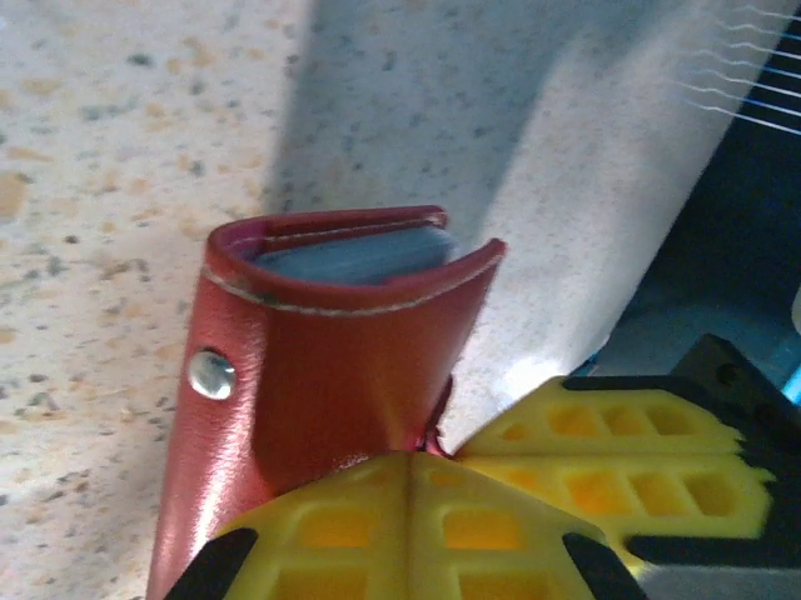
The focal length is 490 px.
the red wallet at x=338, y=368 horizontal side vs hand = left
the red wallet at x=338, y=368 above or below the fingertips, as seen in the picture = above
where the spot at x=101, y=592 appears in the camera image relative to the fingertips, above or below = below
